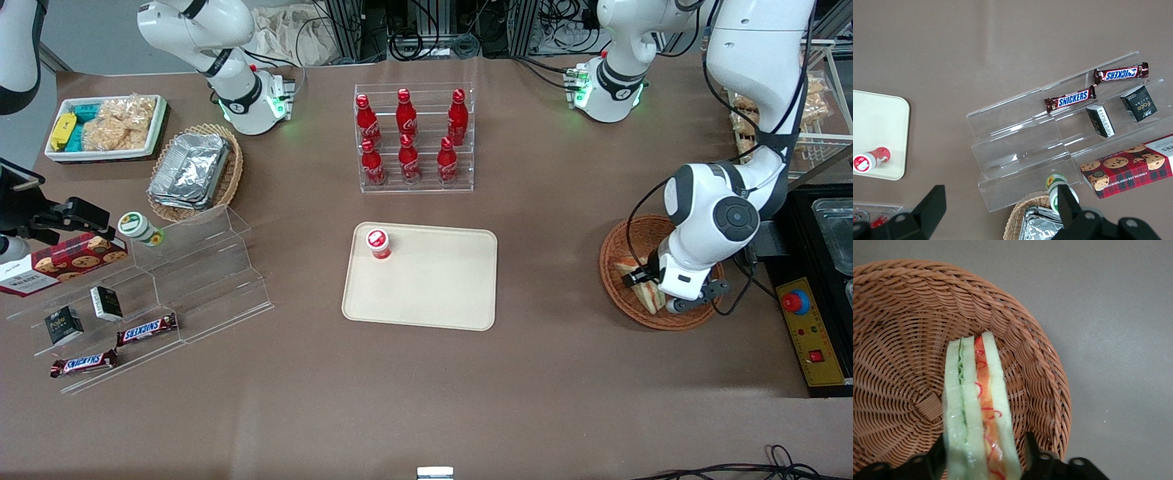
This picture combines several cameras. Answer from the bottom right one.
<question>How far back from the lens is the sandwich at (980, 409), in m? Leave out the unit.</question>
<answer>0.15</answer>
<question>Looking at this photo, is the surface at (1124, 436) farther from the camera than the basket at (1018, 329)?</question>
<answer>Yes.</answer>
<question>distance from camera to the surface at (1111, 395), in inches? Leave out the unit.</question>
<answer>9</answer>
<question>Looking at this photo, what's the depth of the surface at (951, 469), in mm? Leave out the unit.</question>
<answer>132</answer>
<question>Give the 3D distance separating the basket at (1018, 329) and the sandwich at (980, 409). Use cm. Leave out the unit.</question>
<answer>8</answer>
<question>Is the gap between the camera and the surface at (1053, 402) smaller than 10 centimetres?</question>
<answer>No.</answer>
